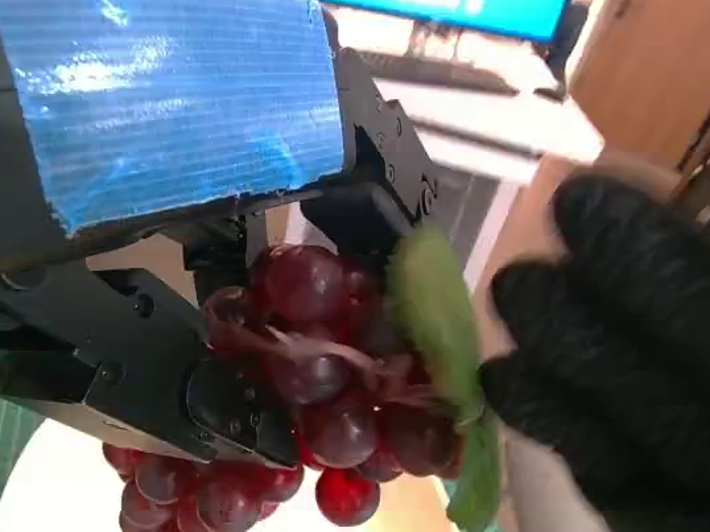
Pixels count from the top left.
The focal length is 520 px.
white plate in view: Yes
